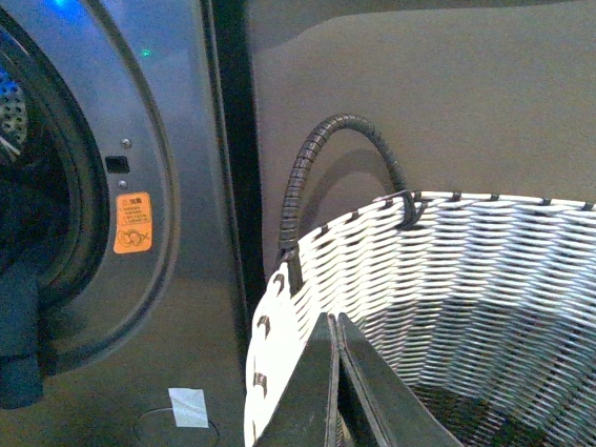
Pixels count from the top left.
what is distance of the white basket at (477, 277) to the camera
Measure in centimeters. Roughly 40.4 cm from the viewpoint.
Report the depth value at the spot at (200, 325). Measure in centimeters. Its depth is about 42.4 cm.
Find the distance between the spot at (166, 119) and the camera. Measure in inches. Estimated at 12.8 in.
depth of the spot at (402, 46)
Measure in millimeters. It's 316 mm away.
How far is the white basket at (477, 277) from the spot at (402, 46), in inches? Best guess: 8.8 in.
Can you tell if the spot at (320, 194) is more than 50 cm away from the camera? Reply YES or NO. NO
